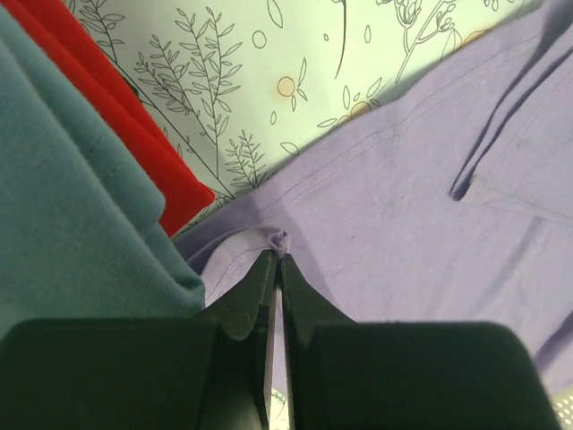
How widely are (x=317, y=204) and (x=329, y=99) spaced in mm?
55

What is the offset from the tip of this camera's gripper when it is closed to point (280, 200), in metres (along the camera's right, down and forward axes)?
(0.002, -0.027, 0.030)

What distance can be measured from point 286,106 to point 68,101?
100 mm

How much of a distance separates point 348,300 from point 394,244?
52 mm

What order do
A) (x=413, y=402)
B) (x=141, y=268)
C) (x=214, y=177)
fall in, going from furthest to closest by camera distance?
(x=214, y=177) → (x=141, y=268) → (x=413, y=402)

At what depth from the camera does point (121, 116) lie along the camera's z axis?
9.6cm

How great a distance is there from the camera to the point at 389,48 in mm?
157

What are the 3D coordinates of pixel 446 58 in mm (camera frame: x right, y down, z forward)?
(81, -78, 170)

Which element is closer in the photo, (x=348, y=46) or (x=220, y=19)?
(x=220, y=19)

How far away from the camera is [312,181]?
180mm

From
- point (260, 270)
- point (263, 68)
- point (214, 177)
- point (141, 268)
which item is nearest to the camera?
point (141, 268)

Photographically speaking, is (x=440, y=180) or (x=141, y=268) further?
(x=440, y=180)

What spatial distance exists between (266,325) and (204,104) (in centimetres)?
10.2

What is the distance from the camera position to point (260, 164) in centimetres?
16.9

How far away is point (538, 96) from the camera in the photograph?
7.89 inches

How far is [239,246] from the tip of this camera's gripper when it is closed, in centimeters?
2.2

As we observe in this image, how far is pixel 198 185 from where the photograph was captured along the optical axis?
0.398 ft

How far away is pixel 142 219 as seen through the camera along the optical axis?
88 millimetres

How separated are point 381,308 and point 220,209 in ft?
0.528

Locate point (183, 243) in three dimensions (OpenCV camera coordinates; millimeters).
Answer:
(-45, 12, 167)

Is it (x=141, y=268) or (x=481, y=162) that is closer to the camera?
(x=141, y=268)

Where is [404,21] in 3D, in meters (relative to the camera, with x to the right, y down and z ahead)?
(0.055, -0.086, 0.153)

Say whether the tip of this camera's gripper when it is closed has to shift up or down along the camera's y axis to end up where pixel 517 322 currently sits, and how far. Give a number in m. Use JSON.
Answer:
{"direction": "down", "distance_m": 0.092}

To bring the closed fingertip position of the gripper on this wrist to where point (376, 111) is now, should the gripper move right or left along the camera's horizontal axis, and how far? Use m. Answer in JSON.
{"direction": "right", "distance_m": 0.048}

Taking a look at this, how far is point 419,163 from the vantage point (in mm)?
199

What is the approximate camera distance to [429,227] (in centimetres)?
23.3

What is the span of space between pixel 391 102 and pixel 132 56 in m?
0.117
